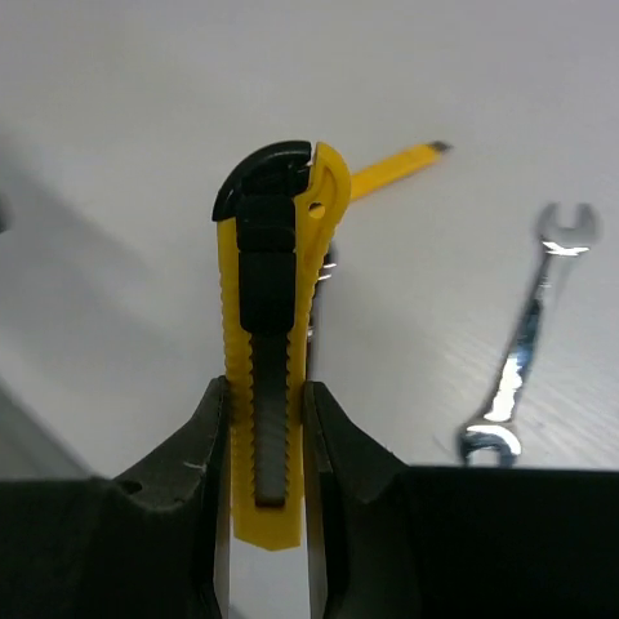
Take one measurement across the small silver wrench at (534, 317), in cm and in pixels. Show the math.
Real size ≈ 13.2 cm
Edges: (487, 449), (567, 227)
Size in the image = √((567 - 487)² + (449 - 227)²) = 236 px
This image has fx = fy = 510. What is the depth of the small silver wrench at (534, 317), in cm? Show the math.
Distance from the camera = focal length × real size / size in the image = 510 × 13.2 / 236 = 28.5 cm
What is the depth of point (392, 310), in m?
0.301
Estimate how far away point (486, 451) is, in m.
0.280
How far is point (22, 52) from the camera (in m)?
0.391
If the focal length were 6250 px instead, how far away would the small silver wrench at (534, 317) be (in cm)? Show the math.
Distance from the camera = focal length × real size / size in the image = 6250 × 13.2 / 236 = 349.6 cm
